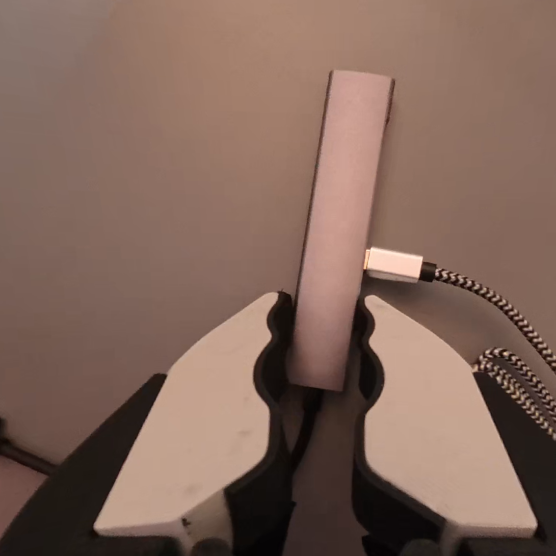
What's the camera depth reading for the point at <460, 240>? 14.2 cm
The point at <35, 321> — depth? 15.6 cm
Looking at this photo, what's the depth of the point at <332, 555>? 14.0 cm
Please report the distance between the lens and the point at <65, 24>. 16.0 cm
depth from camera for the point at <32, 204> 15.8 cm
